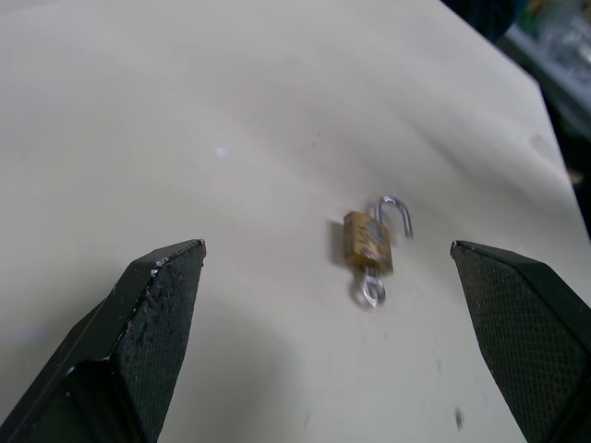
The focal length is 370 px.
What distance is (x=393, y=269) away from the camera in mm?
153

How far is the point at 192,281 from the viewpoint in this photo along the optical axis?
0.291ft

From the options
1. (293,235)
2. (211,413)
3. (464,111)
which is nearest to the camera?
(211,413)

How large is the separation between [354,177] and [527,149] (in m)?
0.252

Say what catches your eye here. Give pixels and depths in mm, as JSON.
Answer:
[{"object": "lock", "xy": [368, 242], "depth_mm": 145}, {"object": "key", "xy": [371, 291], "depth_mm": 141}]

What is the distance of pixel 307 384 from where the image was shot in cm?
10.7

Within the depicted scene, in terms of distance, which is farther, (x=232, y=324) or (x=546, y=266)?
(x=232, y=324)

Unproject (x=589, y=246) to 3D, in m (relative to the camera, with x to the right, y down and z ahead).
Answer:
(0.223, 0.017, 0.272)

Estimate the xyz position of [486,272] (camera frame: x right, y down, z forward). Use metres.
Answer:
(0.045, 0.012, 0.086)

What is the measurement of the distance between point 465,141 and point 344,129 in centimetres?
12.3

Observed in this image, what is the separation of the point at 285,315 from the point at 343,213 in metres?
0.059

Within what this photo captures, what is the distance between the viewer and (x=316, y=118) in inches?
7.44

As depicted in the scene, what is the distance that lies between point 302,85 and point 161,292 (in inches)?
6.32

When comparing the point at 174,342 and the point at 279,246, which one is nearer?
the point at 174,342

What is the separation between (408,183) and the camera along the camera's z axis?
0.196m

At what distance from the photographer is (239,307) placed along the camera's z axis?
10.7 cm

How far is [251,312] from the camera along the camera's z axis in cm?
10.9

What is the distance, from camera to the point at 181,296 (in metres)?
0.082
